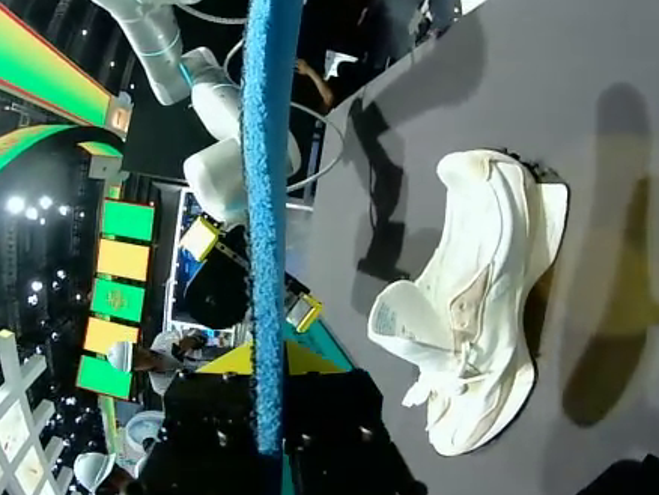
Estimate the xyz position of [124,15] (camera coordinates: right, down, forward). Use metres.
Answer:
(-0.296, -0.348, 0.306)

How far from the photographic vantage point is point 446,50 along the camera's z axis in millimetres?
405

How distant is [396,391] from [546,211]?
0.34 meters

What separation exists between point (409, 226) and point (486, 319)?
290 mm

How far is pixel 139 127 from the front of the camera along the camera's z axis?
189.8cm

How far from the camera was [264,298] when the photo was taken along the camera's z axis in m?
0.07

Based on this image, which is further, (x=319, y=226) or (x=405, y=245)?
(x=319, y=226)

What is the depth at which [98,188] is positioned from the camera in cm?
518.6

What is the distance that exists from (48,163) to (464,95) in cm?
582.6

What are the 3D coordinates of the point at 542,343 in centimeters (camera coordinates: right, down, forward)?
(19.8, 9.0, 23.5)

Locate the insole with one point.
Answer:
(270,92)

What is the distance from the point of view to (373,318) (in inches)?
8.84

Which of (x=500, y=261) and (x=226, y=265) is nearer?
(x=500, y=261)

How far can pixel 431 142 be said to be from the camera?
0.45 m

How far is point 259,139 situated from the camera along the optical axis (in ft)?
0.20

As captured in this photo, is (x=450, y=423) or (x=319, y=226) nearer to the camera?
(x=450, y=423)

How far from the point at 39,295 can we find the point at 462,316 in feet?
21.33

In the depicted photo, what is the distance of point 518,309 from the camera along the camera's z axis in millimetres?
230
